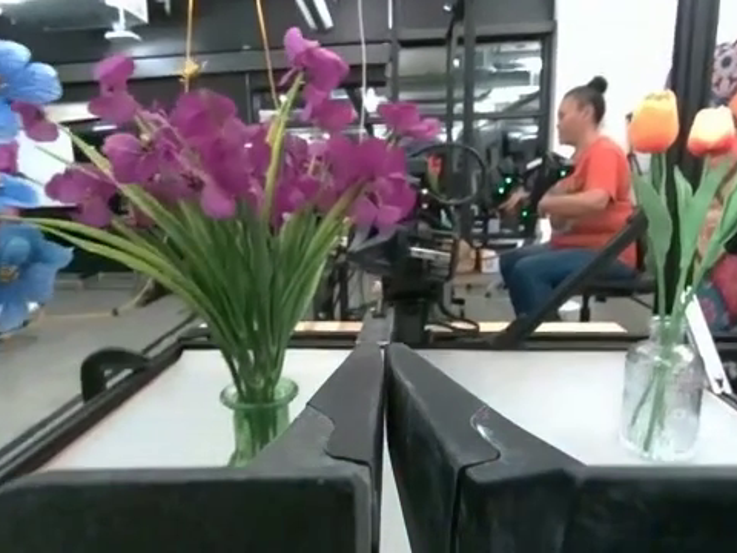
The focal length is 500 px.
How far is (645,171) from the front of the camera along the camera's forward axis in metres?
0.433

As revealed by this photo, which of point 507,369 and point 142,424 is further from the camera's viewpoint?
point 507,369

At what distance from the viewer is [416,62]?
4.752 meters

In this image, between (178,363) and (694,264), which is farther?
(178,363)

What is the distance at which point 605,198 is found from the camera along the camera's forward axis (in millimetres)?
2132

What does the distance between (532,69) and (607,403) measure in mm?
4201

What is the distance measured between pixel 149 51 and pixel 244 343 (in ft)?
15.511

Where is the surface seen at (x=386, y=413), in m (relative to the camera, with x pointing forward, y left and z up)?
(0.089, -0.003, -0.025)

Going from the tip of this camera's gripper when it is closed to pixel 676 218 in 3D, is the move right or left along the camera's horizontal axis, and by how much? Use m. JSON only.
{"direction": "right", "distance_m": 0.272}

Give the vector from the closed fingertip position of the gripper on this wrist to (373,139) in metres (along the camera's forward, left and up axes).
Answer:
(0.146, 0.000, 0.090)

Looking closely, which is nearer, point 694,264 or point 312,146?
point 312,146

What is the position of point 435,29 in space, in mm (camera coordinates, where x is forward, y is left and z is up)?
(4707, -617, 2306)

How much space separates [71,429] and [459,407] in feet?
1.874

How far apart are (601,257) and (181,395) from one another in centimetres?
60.0

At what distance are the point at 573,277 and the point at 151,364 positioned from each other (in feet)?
2.028

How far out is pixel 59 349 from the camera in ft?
10.532

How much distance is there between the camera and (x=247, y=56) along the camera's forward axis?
4437mm

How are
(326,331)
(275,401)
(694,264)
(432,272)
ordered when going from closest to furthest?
(275,401) → (694,264) → (432,272) → (326,331)

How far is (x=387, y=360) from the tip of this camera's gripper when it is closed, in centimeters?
1.5

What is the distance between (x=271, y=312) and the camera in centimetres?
28.0

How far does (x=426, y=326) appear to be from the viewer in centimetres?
76.9

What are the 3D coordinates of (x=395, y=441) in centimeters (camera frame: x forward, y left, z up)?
(8.9, -0.5, -3.0)

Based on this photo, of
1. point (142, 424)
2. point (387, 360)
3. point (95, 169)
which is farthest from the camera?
point (142, 424)

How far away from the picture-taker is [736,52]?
286.6 cm

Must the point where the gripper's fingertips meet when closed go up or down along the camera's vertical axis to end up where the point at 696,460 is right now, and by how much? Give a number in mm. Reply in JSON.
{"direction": "down", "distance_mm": 149}

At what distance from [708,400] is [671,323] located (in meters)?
0.196

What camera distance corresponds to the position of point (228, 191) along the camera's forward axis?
0.725ft
